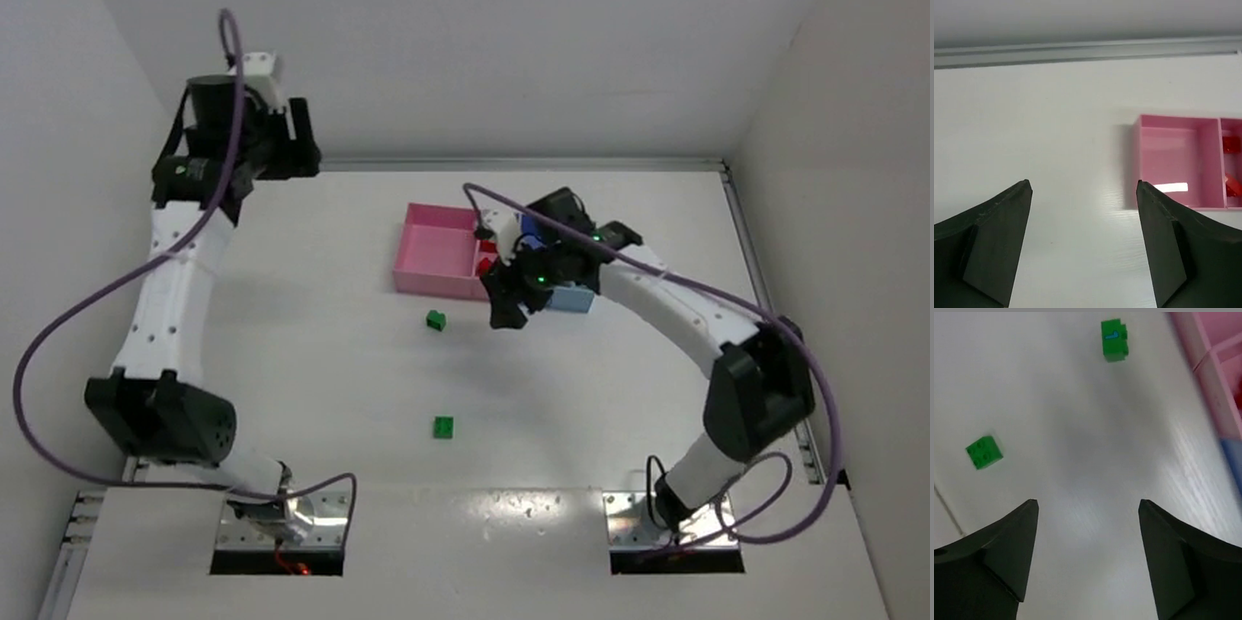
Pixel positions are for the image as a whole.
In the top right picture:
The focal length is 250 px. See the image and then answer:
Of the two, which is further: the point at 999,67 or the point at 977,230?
the point at 999,67

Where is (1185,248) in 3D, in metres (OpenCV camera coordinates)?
(0.028, 0.027, 0.072)

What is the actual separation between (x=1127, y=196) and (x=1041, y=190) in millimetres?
166

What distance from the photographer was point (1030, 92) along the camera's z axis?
514 millimetres

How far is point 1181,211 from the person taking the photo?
0.093 metres

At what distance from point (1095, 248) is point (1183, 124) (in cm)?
29.1

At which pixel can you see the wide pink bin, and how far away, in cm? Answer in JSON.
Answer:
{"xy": [1168, 160], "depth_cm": 50.2}

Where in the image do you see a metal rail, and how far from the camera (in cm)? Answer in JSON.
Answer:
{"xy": [1079, 54], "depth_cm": 54.3}

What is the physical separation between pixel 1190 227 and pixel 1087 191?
0.408 metres

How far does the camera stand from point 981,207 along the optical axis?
0.333 ft

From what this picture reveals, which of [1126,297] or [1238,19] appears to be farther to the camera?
[1238,19]

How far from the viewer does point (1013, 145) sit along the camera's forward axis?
0.490 metres

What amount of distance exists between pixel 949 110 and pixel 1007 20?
209mm

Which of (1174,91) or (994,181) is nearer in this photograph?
(994,181)

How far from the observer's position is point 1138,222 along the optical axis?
1.559 ft

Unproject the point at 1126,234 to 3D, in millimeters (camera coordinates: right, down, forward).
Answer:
(73, 151, 469)

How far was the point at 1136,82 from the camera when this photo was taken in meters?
0.534

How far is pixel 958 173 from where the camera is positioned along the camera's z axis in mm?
473

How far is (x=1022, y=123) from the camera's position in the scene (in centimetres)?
50.0
